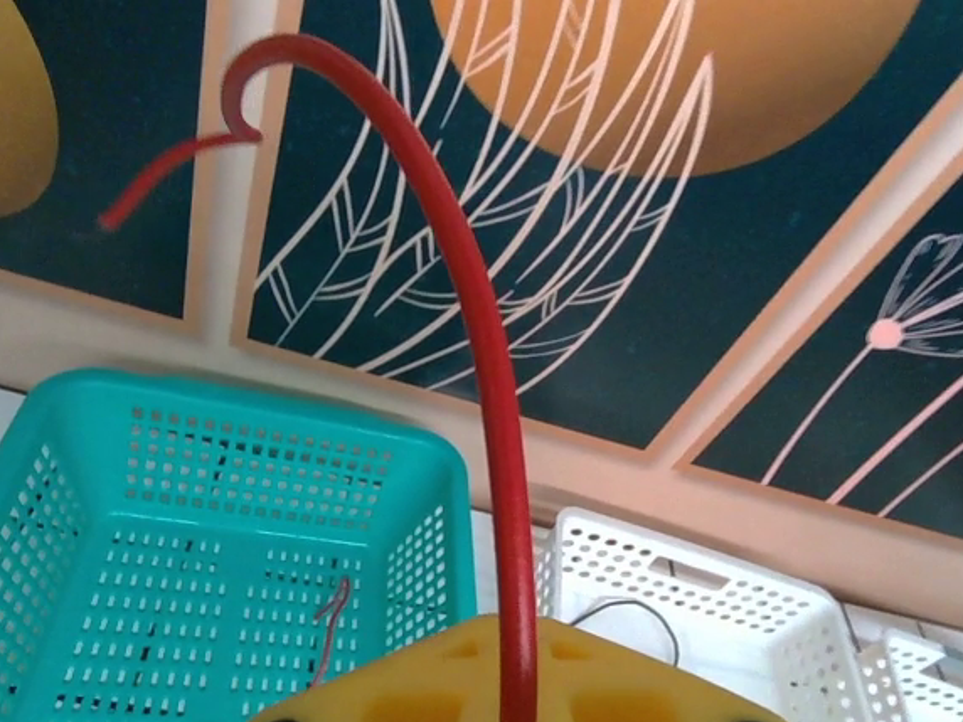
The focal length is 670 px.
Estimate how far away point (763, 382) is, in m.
0.48
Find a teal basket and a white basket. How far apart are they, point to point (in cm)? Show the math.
Teal basket: pixel (162, 529), depth: about 45.1 cm
White basket: pixel (761, 631), depth: about 57.0 cm
Difference across the image: about 46.9 cm
Depth difference = 57.0 - 45.1 = 11.9 cm
Straight-line distance = sqrt(difference across the image^2 + depth difference^2) = sqrt(46.9^2 + 11.9^2) = 48.4 cm
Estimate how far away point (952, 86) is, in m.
0.33
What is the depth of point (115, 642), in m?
0.40
